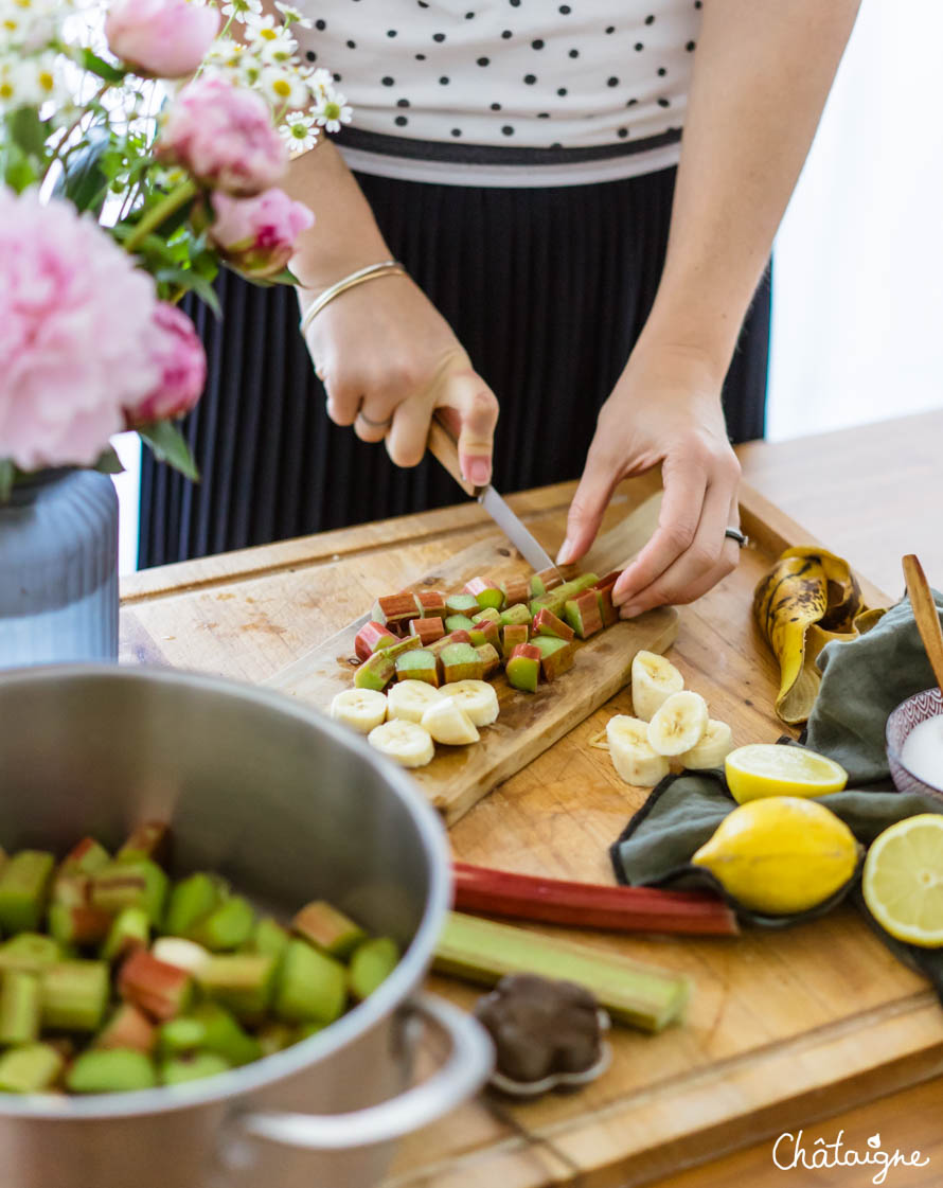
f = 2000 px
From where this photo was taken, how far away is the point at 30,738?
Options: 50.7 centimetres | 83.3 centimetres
83.3 centimetres
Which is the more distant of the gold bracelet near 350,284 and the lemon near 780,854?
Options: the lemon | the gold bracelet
the gold bracelet
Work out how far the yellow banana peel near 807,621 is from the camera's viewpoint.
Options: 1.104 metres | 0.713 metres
1.104 metres
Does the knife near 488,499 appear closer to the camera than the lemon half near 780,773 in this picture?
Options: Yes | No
No
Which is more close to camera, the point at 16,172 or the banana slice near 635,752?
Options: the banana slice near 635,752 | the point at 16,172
the point at 16,172
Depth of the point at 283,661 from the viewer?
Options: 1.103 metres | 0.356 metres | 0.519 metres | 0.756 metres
1.103 metres
